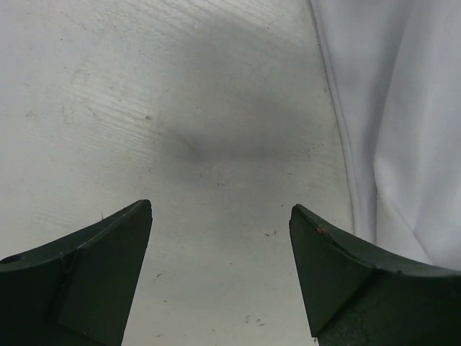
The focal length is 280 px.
**Question:** How far forward along the gripper's pointing direction does the cloth at (391, 52) sit relative to the gripper's fingertips?
A) 48 mm B) 85 mm C) 27 mm
**Answer:** B)

**Question:** How far across, left or right, is the cloth at (391, 52) from the jaws?
A) 102 mm to the right B) 102 mm to the left
**Answer:** A)

